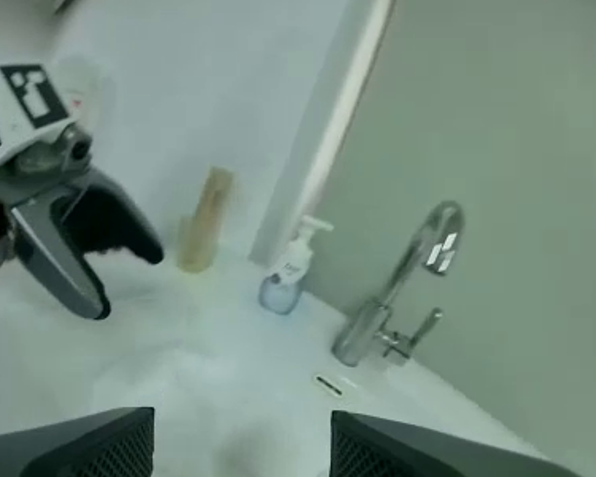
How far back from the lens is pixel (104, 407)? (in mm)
Around 149 millimetres.
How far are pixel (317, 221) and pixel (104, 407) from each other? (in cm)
Around 36.7 centimetres.
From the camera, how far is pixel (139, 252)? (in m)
Around 0.195 metres.
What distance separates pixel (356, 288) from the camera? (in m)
Around 0.533 metres.
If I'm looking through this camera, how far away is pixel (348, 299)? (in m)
Around 0.537 metres.
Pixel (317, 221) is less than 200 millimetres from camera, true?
No.
